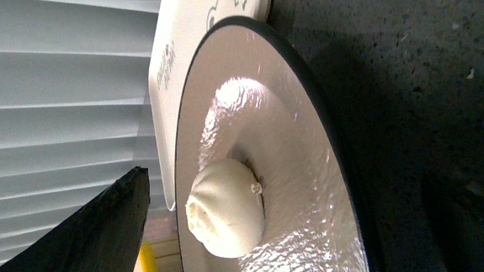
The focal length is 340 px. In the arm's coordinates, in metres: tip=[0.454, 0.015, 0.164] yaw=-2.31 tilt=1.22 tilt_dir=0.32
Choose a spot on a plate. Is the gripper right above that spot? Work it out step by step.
Plate: at (253, 108)
Spot straight below the gripper: (426, 160)
Gap right in the picture ≈ -0.088 m
Gap up in the picture ≈ 0.015 m
Picture right, in the arm's axes = (cos(yaw), sin(yaw)) = (cos(-2.31), sin(-2.31)) = (-0.674, -0.739)
Picture up, in the arm's axes = (-sin(yaw), cos(yaw)) = (0.739, -0.674)
Move = gap right × picture right + gap up × picture up = -0.088 × (-0.674, -0.739) + 0.015 × (0.739, -0.674) = (0.070, 0.055) m
Target = tip + move = (0.454, 0.015) + (0.070, 0.055) = (0.524, 0.070) m
Distance to move = √(0.070² + 0.055²) = 0.089 m
Lined up (within 0.02 m)? 0.089 ≥ 0.02, so no
